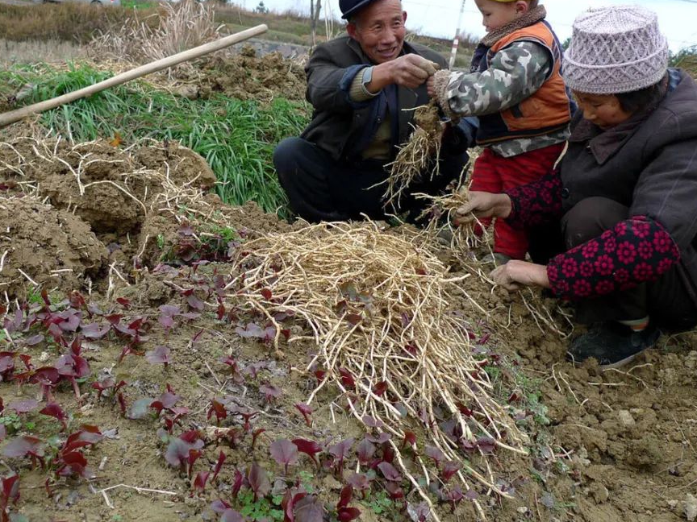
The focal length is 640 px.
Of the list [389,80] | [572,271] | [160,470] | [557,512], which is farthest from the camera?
[389,80]

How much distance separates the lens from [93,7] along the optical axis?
1483 centimetres

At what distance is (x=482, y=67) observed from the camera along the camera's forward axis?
315 centimetres

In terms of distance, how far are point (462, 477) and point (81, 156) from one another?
8.13 ft

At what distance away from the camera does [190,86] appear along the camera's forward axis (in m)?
5.28

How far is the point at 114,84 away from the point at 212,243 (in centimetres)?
242

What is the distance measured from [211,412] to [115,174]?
1930 millimetres

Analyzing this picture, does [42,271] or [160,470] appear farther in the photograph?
[42,271]

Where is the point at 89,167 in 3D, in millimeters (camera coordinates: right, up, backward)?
(-1335, 480, -3265)

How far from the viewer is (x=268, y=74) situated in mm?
5663

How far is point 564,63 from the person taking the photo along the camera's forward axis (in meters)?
2.48

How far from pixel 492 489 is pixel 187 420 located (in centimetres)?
94

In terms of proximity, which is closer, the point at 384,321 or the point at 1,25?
the point at 384,321

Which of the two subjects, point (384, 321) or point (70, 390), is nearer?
point (70, 390)

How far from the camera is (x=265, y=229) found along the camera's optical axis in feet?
11.1

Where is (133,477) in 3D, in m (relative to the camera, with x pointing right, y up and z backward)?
(-0.53, -0.53, -1.56)

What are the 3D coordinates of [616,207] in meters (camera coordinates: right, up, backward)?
(1.05, 0.21, -2.57)

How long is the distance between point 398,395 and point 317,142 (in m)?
2.14

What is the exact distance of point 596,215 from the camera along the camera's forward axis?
2562 mm

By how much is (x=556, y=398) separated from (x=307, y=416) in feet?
3.66

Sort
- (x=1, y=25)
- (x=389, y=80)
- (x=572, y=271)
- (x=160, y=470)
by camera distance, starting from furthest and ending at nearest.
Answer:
(x=1, y=25) → (x=389, y=80) → (x=572, y=271) → (x=160, y=470)

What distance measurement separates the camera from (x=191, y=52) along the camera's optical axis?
5166 mm

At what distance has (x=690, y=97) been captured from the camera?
7.93ft
